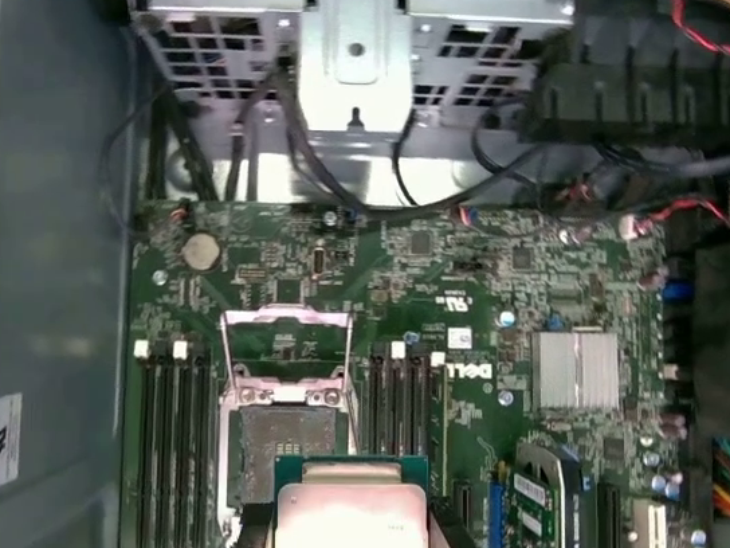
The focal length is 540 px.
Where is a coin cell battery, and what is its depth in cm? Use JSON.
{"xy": [203, 250], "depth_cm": 29.4}
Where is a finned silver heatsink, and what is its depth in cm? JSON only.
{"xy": [576, 368], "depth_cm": 28.8}
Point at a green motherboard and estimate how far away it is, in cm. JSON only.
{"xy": [432, 261], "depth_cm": 30.2}
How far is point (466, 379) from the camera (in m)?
0.297
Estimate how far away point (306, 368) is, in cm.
29.6
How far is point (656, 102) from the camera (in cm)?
23.3
